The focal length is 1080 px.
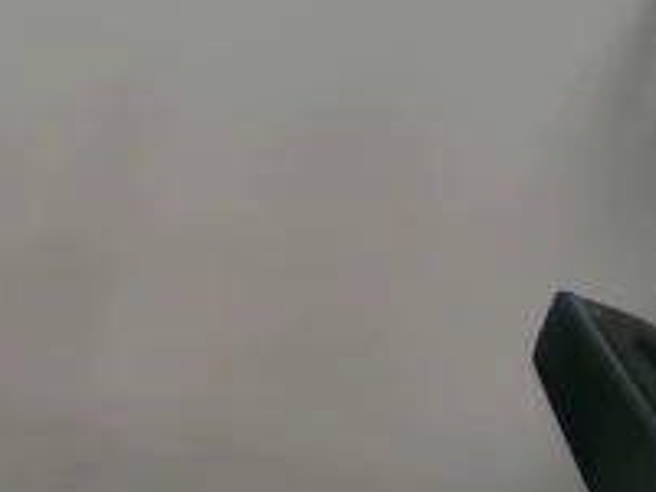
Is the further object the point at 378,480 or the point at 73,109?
the point at 378,480

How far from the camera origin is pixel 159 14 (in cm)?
40.5

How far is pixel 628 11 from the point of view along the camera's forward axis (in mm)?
455

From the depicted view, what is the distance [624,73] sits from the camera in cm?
47.1

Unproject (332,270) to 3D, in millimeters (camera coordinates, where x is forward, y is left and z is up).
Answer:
(493, 0, -12)

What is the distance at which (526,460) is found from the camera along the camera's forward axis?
59.4 cm

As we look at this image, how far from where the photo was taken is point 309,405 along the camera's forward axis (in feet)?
1.759

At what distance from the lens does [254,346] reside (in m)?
0.508

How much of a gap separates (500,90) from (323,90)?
0.234 ft

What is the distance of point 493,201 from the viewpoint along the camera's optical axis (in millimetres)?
491

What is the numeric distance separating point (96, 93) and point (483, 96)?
15.4 centimetres

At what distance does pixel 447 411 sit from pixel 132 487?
0.164 metres

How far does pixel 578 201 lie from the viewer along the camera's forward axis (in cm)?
50.2

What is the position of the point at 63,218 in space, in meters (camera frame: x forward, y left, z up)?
(0.443, 0.110, 0.012)

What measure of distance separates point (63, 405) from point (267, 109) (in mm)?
174

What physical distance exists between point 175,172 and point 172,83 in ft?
0.130

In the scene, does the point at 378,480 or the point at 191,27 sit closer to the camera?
the point at 191,27

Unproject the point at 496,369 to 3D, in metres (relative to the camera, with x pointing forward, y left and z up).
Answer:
(0.551, -0.079, -0.061)

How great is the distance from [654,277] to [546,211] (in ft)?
0.234

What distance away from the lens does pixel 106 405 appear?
19.96 inches
